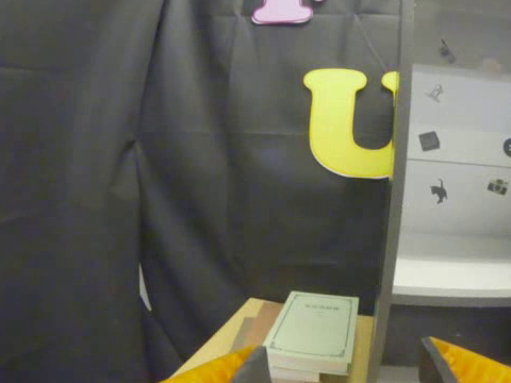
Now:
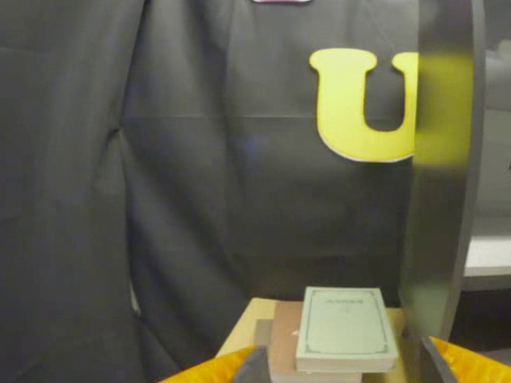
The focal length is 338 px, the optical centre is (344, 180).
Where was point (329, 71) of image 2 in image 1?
[321, 91]
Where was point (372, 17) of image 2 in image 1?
[364, 36]
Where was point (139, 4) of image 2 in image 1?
[153, 27]
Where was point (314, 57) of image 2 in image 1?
[308, 77]
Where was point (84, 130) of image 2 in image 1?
[102, 143]
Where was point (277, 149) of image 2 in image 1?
[273, 163]
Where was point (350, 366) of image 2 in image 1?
[309, 365]
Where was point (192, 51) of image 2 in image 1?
[199, 72]
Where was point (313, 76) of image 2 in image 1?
[307, 95]
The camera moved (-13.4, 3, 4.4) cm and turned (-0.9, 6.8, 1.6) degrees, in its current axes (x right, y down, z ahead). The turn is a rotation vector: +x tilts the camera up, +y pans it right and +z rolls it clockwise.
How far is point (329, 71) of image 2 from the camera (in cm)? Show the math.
Same point in image 1: (321, 91)
Lens distortion: too large to triangulate
Depth by eye ≈ 82.0 cm
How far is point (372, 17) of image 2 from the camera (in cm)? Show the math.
Same point in image 1: (364, 36)
Lens distortion: too large to triangulate
Depth by eye ≈ 82.7 cm
